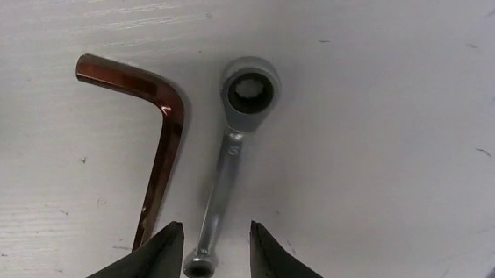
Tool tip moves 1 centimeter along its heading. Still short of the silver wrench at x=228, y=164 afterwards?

yes

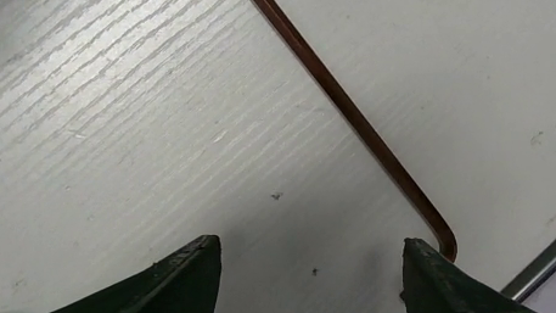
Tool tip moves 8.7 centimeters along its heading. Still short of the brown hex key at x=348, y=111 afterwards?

no

